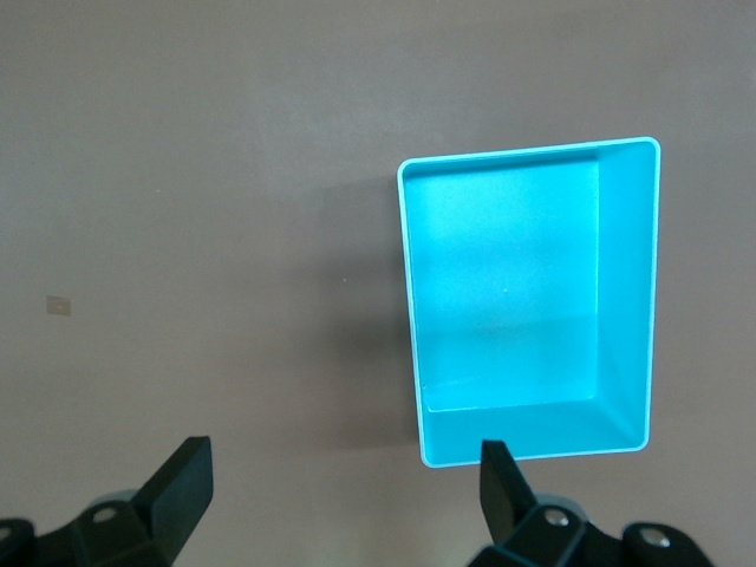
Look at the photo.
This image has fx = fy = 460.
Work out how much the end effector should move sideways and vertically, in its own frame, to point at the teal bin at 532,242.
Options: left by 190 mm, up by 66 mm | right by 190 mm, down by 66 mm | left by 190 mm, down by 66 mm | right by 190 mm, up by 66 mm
right by 190 mm, up by 66 mm

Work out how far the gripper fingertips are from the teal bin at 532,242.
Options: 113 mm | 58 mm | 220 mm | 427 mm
427 mm

